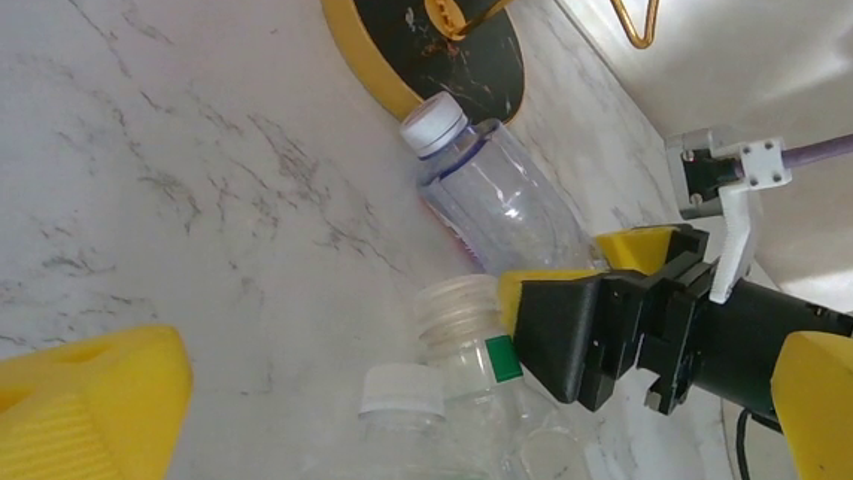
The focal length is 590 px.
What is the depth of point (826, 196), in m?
0.648
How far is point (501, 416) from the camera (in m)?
0.237
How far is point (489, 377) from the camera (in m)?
0.246
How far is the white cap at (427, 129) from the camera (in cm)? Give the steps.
True size: about 3.1 cm
Opposite edges: (408, 145), (458, 104)
Size in pixels = sqrt((458 - 408)^2 + (145 - 104)^2) = 65 px
Depth = focal length * true size / size in pixels = 590 * 3.1 / 65 = 28.1 cm
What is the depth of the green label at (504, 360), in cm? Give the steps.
True size: about 1.8 cm
Opposite edges: (497, 337), (510, 379)
Size in pixels = sqrt((510 - 497)^2 + (379 - 337)^2) = 44 px
Depth = focal length * true size / size in pixels = 590 * 1.8 / 44 = 24.1 cm
